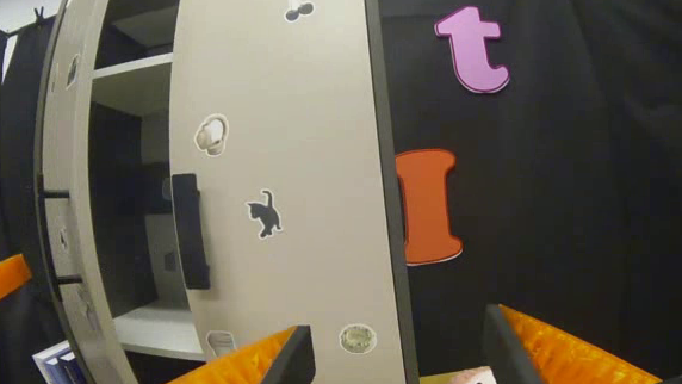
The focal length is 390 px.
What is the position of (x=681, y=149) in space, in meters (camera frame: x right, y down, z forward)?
(0.884, -0.102, 0.692)

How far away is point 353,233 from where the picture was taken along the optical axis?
423 mm

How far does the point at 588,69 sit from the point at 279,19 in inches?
39.69

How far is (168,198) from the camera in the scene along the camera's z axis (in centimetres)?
77.5

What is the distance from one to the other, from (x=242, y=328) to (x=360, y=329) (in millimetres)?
140

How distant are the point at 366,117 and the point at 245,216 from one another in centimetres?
19.0

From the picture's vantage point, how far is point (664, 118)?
28.93 inches

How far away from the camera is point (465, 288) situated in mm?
970

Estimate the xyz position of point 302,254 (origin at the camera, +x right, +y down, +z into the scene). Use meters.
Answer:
(-0.044, 0.080, 0.422)

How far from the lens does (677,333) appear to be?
0.67m

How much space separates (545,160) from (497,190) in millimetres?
177

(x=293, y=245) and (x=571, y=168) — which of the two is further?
(x=571, y=168)

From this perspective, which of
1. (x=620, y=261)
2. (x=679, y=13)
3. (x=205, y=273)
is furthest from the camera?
(x=620, y=261)

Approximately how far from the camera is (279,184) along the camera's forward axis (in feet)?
1.40

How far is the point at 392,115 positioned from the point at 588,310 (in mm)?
899

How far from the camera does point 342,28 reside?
17.00 inches

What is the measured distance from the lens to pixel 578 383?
3.15 inches

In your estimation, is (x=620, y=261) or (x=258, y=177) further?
(x=620, y=261)

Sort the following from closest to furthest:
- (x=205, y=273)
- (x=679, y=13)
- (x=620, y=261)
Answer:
1. (x=205, y=273)
2. (x=679, y=13)
3. (x=620, y=261)

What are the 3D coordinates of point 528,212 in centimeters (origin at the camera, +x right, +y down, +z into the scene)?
(51.4, 7.4, 95.5)

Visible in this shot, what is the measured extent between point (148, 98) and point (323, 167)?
446mm

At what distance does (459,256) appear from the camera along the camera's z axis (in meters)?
0.97
